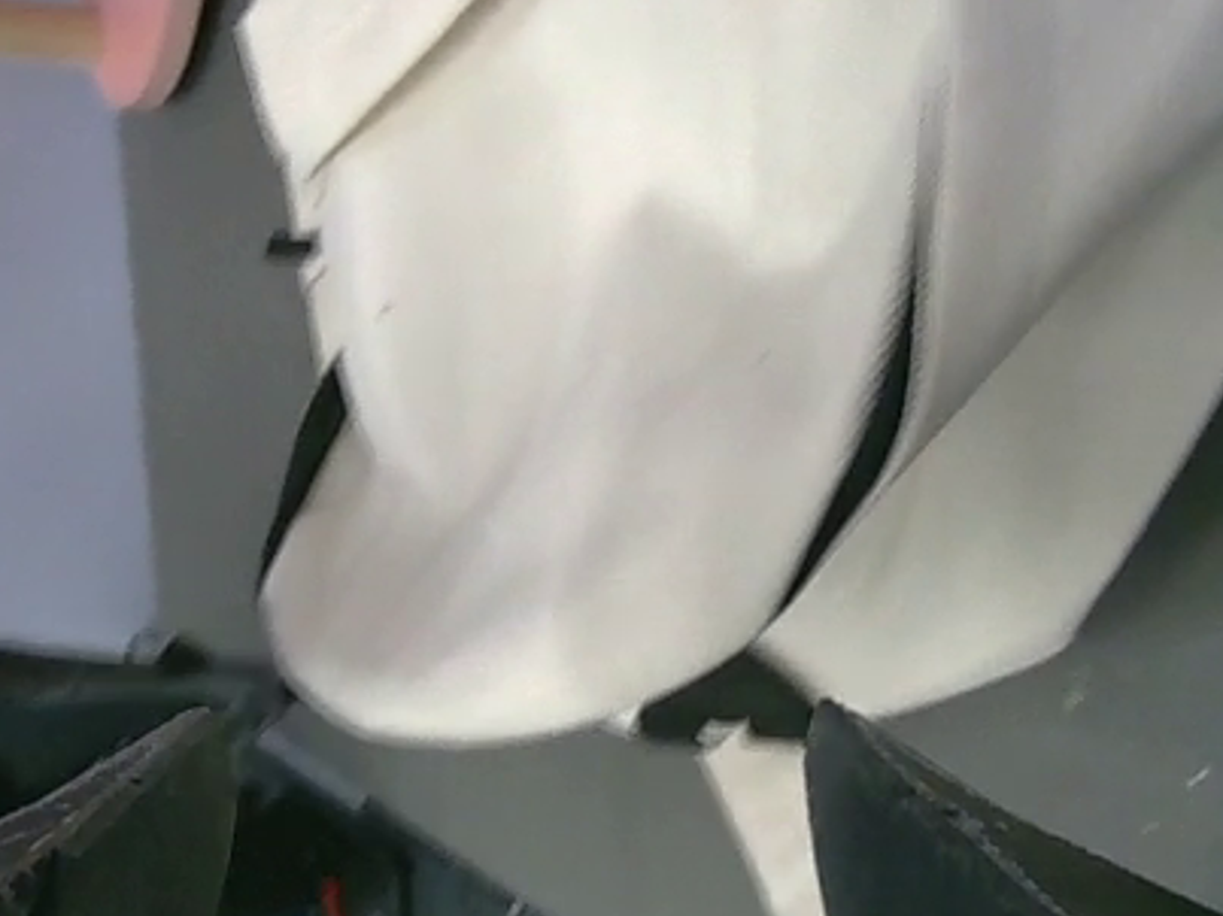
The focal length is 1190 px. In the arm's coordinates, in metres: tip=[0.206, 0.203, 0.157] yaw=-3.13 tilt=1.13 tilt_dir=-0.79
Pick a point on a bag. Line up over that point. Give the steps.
Bag: pixel (644, 283)
Where the gripper would land: (1146, 603)
Error right in the picture ≈ -0.057 m
Error up in the picture ≈ 0.060 m
Picture right, in the arm's axes = (cos(yaw), sin(yaw)) = (cos(-3.13), sin(-3.13)) = (-1.000, -0.012)
Picture up, in the arm's axes = (-sin(yaw), cos(yaw)) = (0.012, -1.000)
Move = error right × picture right + error up × picture up = -0.057 × (-1.000, -0.012) + 0.060 × (0.012, -1.000) = (0.058, -0.059) m
New position = tip + move = (0.206, 0.203) + (0.058, -0.059) = (0.264, 0.144) m
Distance to move = √(0.058² + (-0.059)²) = 0.083 m
Already lined up (within 0.02 m)? 0.083 ≥ 0.02, so no
